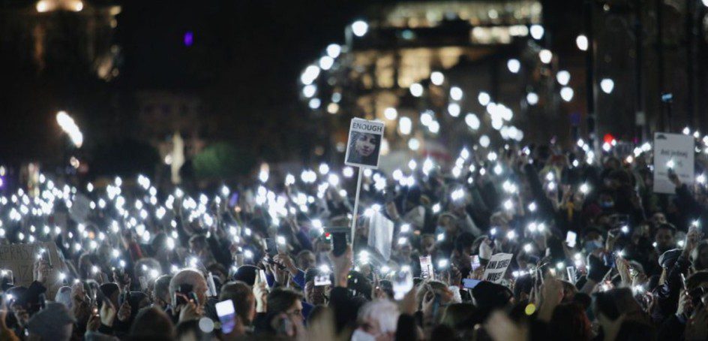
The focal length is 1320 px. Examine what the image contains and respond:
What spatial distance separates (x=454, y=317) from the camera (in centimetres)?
777

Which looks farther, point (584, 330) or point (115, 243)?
point (115, 243)

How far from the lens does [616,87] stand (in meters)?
42.7

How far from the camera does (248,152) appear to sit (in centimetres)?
6050

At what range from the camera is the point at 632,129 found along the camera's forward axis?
119ft

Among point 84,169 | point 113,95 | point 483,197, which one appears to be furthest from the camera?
point 113,95

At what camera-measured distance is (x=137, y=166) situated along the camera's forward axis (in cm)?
5259

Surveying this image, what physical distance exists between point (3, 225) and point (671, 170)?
10.5 m

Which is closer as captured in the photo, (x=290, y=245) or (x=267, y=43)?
(x=290, y=245)

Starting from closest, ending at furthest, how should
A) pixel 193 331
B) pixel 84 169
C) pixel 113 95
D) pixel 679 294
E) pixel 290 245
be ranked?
pixel 193 331 < pixel 679 294 < pixel 290 245 < pixel 84 169 < pixel 113 95

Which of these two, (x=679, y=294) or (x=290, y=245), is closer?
(x=679, y=294)

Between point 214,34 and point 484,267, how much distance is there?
55.4 m

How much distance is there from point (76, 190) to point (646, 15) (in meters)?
16.5

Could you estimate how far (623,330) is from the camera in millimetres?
7695

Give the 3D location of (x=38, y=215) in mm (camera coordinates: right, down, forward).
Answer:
(-5233, 740, 21953)

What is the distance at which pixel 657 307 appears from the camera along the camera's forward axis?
9.68m

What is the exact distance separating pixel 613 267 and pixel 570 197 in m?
4.25

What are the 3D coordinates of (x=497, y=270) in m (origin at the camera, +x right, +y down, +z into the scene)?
(1.11, 0.77, 10.19)

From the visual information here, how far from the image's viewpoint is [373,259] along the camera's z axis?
12734 mm

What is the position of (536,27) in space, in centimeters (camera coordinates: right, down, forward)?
(350, -274, 2538)

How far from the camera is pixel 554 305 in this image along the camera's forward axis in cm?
823

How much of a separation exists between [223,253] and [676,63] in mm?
25189

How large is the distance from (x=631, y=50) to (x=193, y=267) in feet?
100
